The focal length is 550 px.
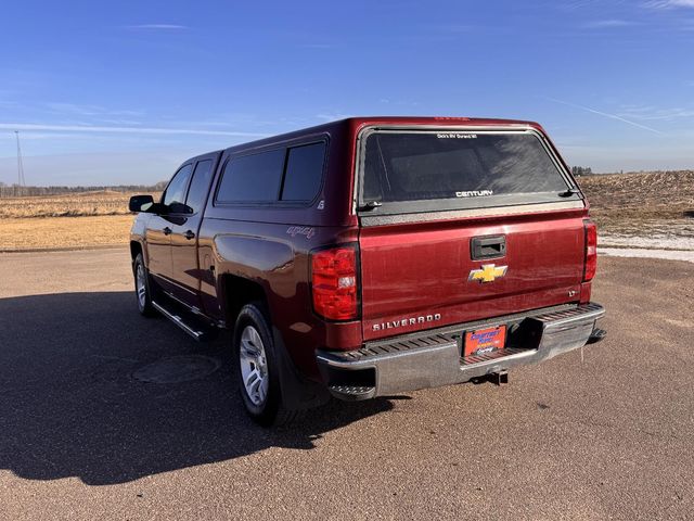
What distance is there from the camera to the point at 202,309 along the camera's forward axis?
5.17m

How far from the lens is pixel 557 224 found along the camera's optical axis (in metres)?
3.73

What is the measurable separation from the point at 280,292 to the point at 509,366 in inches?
59.5

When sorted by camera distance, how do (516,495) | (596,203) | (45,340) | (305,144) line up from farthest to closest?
(596,203) > (45,340) > (305,144) > (516,495)

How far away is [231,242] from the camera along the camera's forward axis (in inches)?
165

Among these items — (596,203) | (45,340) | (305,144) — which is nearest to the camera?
(305,144)

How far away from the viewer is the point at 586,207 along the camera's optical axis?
3861mm

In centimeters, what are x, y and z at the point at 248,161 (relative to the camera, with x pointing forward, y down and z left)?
(452, -82, 81)

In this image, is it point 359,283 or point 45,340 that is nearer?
point 359,283

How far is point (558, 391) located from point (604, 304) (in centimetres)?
351

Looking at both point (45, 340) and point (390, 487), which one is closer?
point (390, 487)

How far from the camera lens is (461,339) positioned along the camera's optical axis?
11.1ft

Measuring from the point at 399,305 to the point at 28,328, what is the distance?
563 centimetres

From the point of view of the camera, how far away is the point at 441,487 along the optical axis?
307 cm

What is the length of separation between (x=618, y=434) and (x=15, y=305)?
8.10m

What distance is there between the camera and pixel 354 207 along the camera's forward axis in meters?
3.08

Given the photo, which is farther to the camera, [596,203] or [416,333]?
[596,203]

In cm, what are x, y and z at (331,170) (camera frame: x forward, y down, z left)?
(323, -53, 9)

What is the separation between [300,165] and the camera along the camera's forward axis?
3672mm

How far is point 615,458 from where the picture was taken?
11.0ft

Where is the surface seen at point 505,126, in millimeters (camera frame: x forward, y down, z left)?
(3900, -953, -1131)

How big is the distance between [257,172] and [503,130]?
6.15 feet

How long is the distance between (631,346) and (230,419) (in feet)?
13.3
